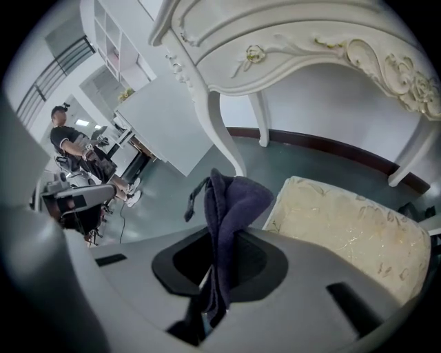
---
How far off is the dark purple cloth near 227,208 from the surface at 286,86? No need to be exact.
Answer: 658mm
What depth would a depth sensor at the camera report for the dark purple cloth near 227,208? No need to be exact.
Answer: 96mm
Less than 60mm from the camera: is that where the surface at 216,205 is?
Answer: nope
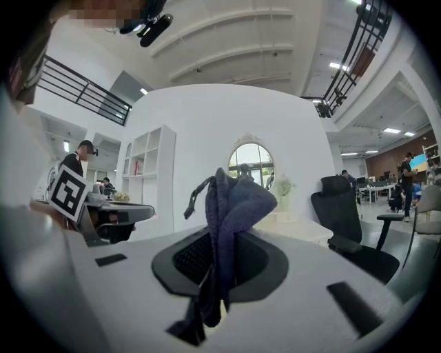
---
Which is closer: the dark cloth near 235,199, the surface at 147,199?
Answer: the dark cloth near 235,199
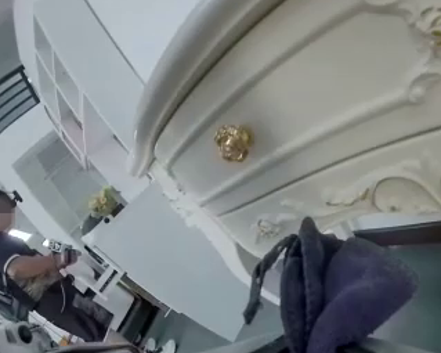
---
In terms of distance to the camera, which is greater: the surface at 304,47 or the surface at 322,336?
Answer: the surface at 304,47
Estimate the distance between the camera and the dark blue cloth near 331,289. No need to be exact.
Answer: 73mm
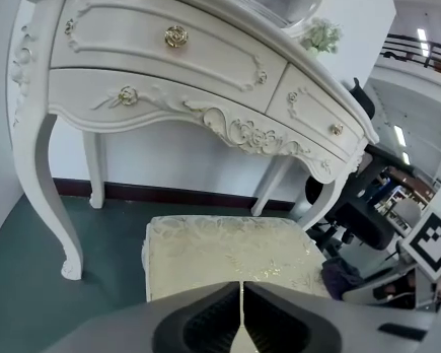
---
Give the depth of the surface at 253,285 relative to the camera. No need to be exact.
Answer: 85mm
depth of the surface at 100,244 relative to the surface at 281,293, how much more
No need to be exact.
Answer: 463mm
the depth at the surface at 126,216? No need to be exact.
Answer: 698mm
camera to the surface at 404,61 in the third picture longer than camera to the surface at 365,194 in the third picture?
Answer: nope
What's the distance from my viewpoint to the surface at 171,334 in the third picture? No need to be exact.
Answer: 1360mm
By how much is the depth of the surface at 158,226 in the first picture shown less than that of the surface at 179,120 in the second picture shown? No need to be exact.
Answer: 640mm
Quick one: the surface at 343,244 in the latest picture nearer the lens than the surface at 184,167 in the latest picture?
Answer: nope
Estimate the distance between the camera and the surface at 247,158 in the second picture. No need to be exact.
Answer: 1045mm
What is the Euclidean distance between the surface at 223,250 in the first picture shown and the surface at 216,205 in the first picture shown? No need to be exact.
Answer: 42mm
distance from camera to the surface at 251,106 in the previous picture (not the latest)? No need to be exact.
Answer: 173mm
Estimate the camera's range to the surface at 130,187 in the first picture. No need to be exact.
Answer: 1203mm
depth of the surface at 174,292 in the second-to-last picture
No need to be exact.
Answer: 843mm
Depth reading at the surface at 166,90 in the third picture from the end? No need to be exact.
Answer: 1773mm
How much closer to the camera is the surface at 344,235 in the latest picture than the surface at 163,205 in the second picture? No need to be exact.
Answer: 391mm
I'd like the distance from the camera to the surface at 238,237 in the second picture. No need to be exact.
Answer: 79mm
